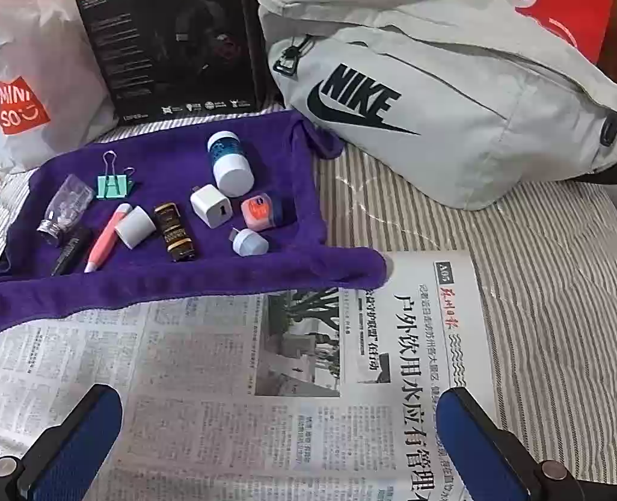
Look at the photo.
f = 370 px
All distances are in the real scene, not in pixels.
Between pixel [418, 367] and pixel [395, 77], the distance is 0.251 m.
Of the two, pixel [395, 77] and pixel [561, 386], the one nearest the camera is pixel [561, 386].
Seen from the camera, pixel [314, 247] lies at a depth of 0.270 m.
From where the picture was taken, pixel [375, 307] is about 0.283 m away.
From the viewpoint of this photo, pixel [418, 367] is 0.250 m away.
